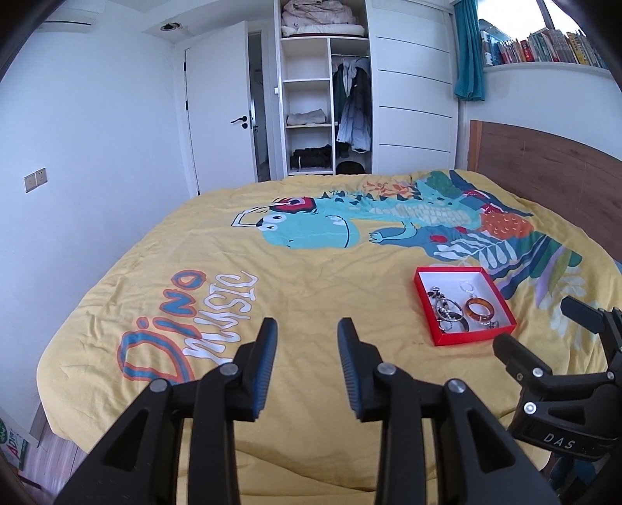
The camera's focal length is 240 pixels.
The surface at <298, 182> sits 49.8in from the camera.
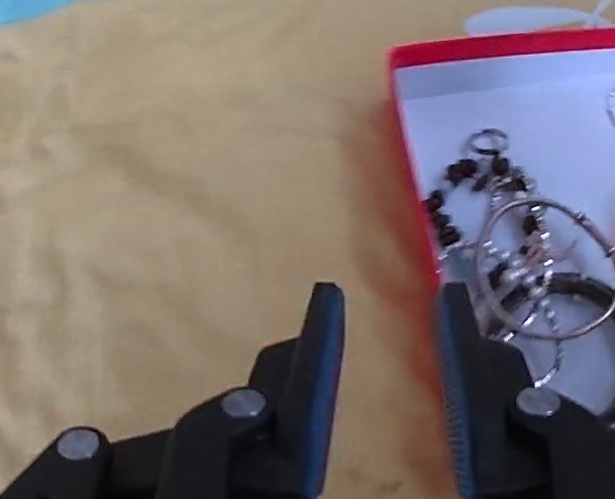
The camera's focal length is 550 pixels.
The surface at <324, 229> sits 10.3in from the camera.
